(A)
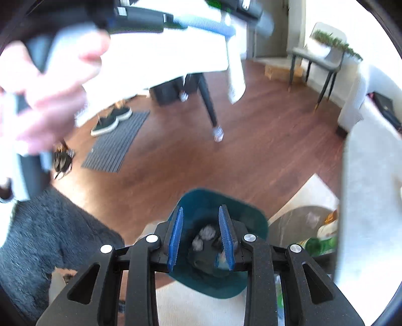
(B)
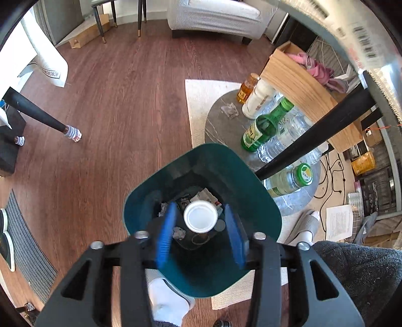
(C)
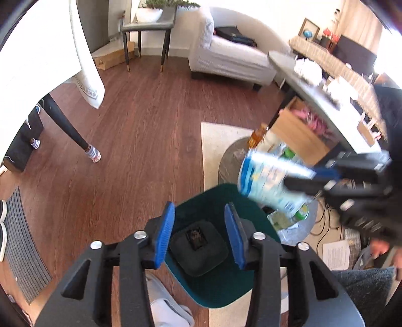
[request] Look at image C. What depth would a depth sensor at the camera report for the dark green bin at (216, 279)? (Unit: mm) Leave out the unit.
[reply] 349
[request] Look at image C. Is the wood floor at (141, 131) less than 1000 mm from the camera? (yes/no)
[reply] yes
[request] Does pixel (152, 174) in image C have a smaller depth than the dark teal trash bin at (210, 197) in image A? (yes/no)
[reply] no
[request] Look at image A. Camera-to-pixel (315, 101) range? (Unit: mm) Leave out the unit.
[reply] 1029
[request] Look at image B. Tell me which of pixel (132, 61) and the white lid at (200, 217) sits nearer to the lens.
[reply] white lid at (200, 217)
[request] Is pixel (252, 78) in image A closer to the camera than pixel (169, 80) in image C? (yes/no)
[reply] no
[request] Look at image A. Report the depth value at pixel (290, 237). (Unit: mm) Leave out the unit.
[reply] 397
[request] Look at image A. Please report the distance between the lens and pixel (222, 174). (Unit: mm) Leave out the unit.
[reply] 719
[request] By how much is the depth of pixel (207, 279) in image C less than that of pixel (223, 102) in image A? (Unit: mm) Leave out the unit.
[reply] 676
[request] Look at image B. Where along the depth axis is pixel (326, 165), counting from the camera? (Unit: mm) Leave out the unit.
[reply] 663
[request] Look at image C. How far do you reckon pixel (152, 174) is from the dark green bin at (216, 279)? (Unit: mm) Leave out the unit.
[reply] 460
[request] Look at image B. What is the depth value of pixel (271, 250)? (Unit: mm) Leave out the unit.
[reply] 61
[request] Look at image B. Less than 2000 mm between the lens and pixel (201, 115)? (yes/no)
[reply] yes
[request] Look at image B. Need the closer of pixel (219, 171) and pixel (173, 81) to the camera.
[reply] pixel (219, 171)
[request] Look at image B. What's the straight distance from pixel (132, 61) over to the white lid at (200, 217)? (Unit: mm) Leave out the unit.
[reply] 946
